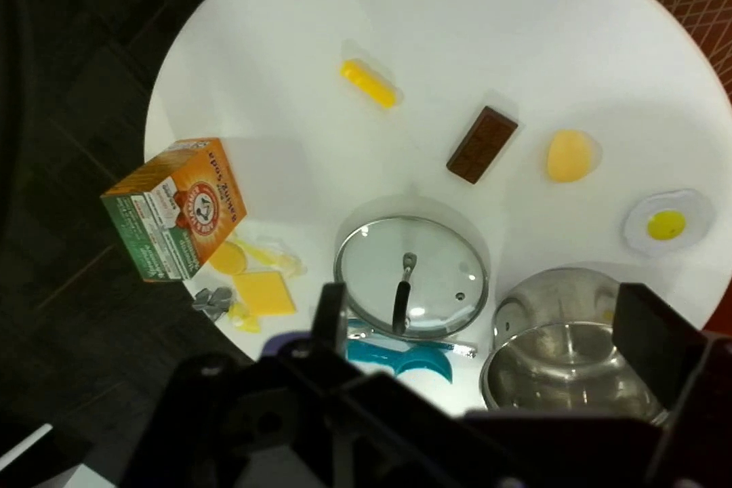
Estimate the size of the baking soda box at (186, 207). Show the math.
Actual size ≈ 12.4 cm
Edge pixels: (123, 241), (235, 182)
Size in pixels = √((235 − 123)² + (241 − 182)²) = 127 px
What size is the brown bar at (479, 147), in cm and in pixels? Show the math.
Actual size ≈ 6.7 cm
Edge pixels: (461, 177), (501, 114)
Size in pixels = √((501 − 461)² + (177 − 114)²) = 75 px
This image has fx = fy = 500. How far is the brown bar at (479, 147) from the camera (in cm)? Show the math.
Depth = focal length × actual size / size in pixels = 500 × 6.7 / 75 = 44.7 cm
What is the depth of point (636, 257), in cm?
47.9
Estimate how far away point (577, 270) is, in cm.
49.6
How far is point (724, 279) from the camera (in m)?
0.474
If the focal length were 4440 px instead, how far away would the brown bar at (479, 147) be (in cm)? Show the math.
Depth = focal length × actual size / size in pixels = 4440 × 6.7 / 75 = 396.6 cm
